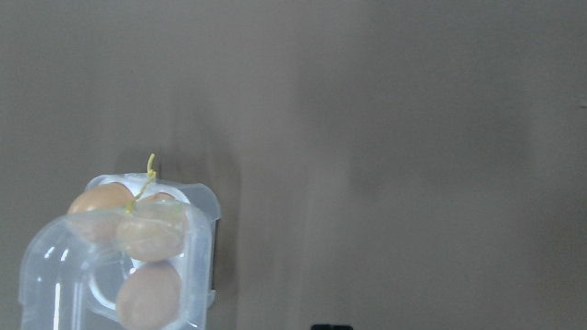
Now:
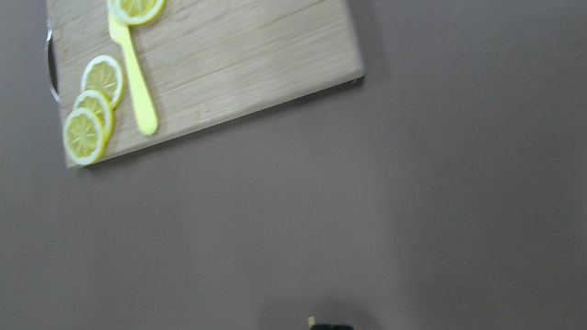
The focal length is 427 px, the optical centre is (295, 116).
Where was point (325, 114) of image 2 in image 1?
out of view
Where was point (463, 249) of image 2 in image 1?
[300, 126]
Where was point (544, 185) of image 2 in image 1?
[394, 80]
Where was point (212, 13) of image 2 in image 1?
out of view
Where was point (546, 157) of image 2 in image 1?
[407, 51]
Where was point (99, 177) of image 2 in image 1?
out of view
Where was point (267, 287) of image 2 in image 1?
[124, 120]
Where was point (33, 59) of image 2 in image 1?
out of view
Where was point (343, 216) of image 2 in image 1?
[205, 68]
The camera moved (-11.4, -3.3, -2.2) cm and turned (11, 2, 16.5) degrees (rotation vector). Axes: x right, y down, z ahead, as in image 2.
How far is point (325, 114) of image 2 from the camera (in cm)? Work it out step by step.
In image 1: out of view, so can't triangulate
Depth ≈ 34.6 cm
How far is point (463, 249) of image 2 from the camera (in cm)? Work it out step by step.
In image 1: (300, 126)
Lens distortion: small
With the camera's turn undone = (300, 126) rotated by (-11, -2, -16.5) degrees = (300, 209)
Disparity in x = 300 − 463 = -163 px
Pixels from centre = 300 − 295 = 5 px
Depth = (focal length × move right − pixels from centre × move ahead) / disparity = (427 × (-11.4) − 5 × (-2.2)) / (-163) = (-4867.8 − (-11)) / (-163) = -4856.8 / (-163) = 29.8 cm
